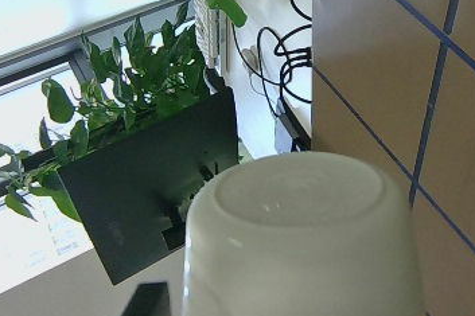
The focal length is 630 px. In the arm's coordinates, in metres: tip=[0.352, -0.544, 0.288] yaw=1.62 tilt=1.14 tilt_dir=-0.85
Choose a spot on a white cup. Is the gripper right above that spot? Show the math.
White cup: pixel (304, 296)
Going straight down, the gripper lands at: (358, 292)
Offset right in the image ≈ 0.005 m, ignoring height (the point only appears left of the landing spot because of the viewpoint)
Offset up in the image ≈ 0.023 m
Image right, in the arm's axes = (cos(yaw), sin(yaw)) = (cos(1.62), sin(1.62)) = (-0.049, 0.999)
Image up, in the arm's axes = (-sin(yaw), cos(yaw)) = (-0.999, -0.049)
Move = offset right × image right + offset up × image up = 0.005 × (-0.049, 0.999) + 0.023 × (-0.999, -0.049) = (-0.023, 0.004) m
Goal = tip + move = (0.352, -0.544) + (-0.023, 0.004) = (0.329, -0.540) m
Length of the move = √((-0.023)² + 0.004²) = 0.023 m
Lined up (within 0.02 m)? 0.023 ≥ 0.02, so no
